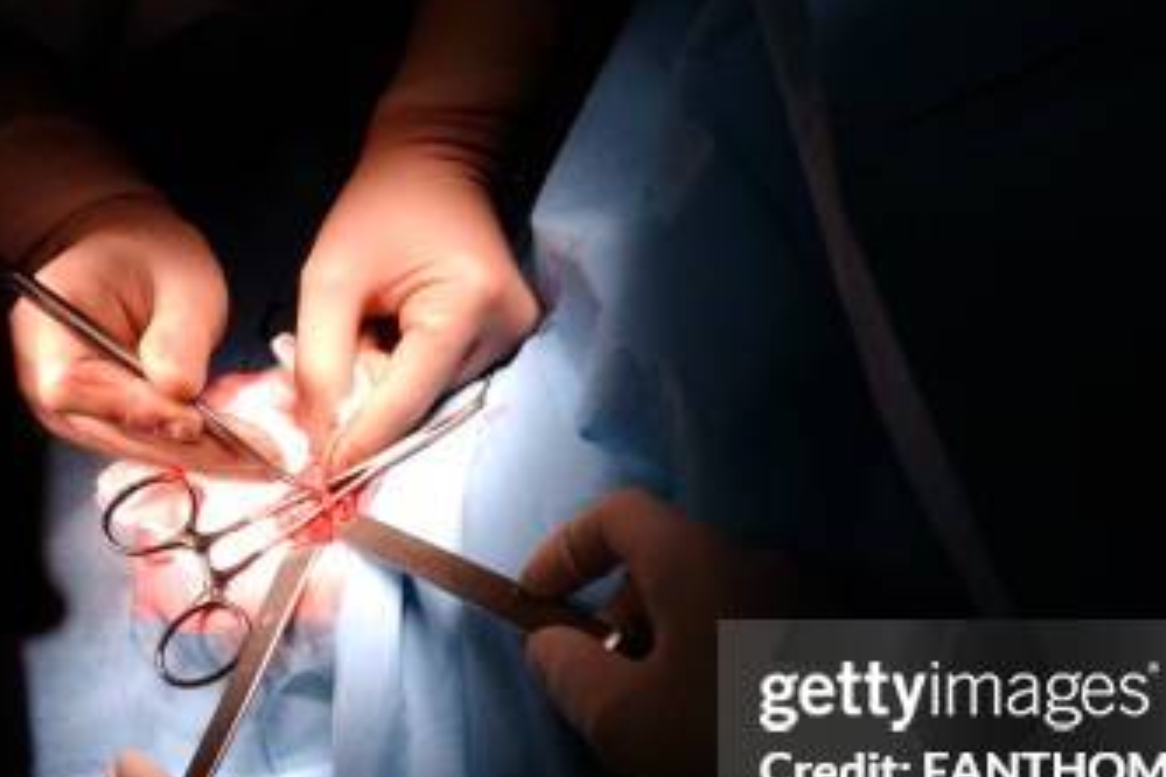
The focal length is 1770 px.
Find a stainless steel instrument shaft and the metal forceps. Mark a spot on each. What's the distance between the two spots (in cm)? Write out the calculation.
Stainless steel instrument shaft: pixel (229, 715), depth: about 64.3 cm
Metal forceps: pixel (236, 544), depth: about 69.4 cm
Gap across the image: about 6.1 cm
Depth gap = 69.4 - 64.3 = 5.1 cm
Total distance = sqrt(gap across the image^2 + depth gap^2) = sqrt(6.1^2 + 5.1^2) = 8.0 cm
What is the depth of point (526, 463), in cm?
66.5
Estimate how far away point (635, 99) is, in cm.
68.7
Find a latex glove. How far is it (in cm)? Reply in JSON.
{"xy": [674, 628], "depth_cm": 60.2}
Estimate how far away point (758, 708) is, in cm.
59.6
